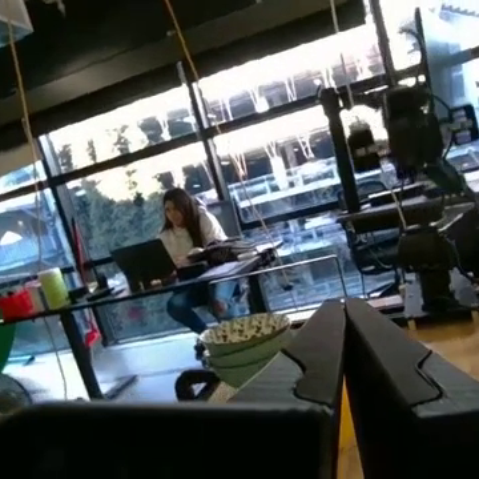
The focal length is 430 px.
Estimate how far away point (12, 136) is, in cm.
366.9
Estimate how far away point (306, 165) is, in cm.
334.3
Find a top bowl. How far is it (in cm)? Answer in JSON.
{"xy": [230, 337], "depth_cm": 58.0}
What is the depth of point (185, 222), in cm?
311.0
